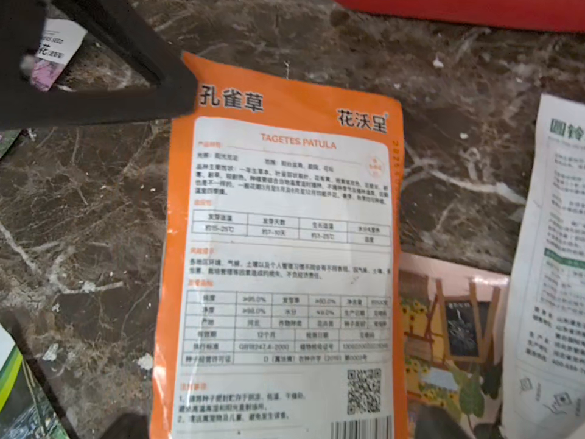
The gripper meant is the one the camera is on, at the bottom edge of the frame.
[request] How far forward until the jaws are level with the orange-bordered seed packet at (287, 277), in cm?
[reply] 7.2 cm
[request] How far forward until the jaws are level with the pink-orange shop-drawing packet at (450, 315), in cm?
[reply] 9.3 cm
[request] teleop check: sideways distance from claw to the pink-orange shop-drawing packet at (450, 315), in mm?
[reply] right 82 mm
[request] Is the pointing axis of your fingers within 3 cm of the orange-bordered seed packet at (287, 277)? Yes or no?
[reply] yes
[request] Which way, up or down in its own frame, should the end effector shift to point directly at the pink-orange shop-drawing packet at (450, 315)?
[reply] down
